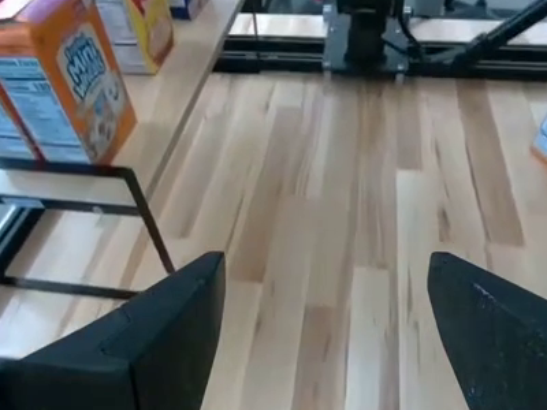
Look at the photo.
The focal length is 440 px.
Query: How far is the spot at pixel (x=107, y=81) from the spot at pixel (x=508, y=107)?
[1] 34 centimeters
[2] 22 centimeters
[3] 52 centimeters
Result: 3
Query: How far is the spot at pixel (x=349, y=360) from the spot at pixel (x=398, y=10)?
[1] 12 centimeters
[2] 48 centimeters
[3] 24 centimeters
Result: 2
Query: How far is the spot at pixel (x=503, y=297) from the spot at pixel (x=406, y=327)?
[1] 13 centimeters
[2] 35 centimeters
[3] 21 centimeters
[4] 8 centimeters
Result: 2
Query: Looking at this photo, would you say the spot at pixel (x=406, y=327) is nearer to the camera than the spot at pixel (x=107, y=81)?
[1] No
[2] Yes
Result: 1
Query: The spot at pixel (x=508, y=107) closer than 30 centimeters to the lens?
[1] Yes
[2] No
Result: 2
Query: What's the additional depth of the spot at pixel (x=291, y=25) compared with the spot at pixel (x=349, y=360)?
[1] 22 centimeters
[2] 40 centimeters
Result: 2
